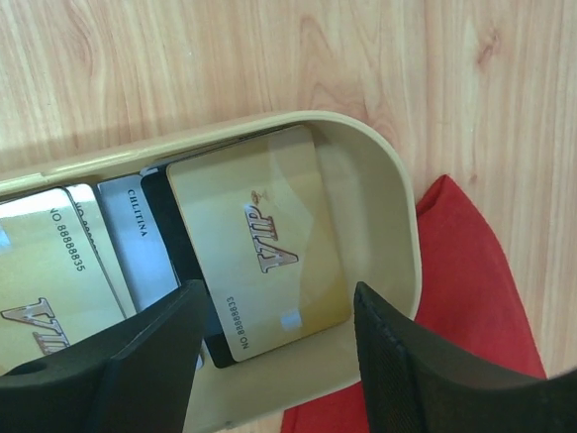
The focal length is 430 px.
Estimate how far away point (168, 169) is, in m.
0.147
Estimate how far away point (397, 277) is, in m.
0.164
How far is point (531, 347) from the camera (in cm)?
23.3
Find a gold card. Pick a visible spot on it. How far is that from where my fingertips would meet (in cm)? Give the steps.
Where the fingertips would meet: pixel (274, 291), depth ≈ 14.9 cm
Gold card: pixel (247, 188), depth ≈ 15.6 cm
Forward = object depth − fingertip depth = 15.6 − 14.9 = 0.7 cm
Right of the fingertips ≈ -1.0 cm
Down from the fingertips ≈ -3.7 cm
Straight-line distance = √(forward² + right² + down²) = √(0.7² + (-1.0)² + (-3.7)²) = 3.9 cm
